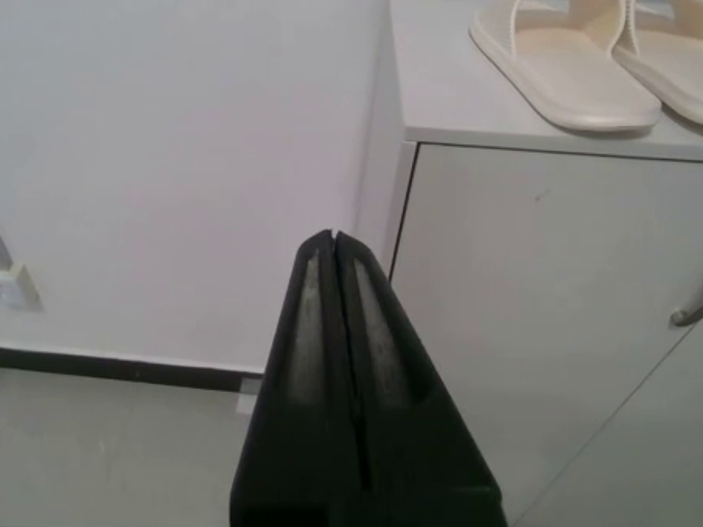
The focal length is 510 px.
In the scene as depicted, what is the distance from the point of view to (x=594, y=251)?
0.28 meters

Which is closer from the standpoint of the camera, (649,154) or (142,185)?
(649,154)

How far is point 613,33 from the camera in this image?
0.876 ft

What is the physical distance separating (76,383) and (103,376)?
0.04 meters

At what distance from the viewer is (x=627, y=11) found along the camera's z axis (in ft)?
0.89

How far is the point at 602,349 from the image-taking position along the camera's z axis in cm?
34.1

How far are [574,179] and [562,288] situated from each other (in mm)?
77

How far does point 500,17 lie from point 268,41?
21.0 centimetres

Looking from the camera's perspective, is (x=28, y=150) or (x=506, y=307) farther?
(x=28, y=150)

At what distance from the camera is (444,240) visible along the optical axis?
268 mm

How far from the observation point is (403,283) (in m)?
0.29

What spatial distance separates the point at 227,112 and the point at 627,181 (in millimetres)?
329

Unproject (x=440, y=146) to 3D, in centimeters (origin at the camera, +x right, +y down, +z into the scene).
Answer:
(3.8, -5.1, 22.8)

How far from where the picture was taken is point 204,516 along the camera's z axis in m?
0.63

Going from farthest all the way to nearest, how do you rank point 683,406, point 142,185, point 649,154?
point 142,185 > point 683,406 > point 649,154

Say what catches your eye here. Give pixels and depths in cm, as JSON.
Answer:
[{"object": "cream slippers", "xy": [621, 55], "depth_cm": 26.5}, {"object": "cabinet", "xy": [528, 296], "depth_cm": 30.2}]

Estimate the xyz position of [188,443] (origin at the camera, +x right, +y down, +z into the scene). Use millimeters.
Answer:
(-230, 255, 686)

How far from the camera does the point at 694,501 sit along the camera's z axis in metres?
0.53
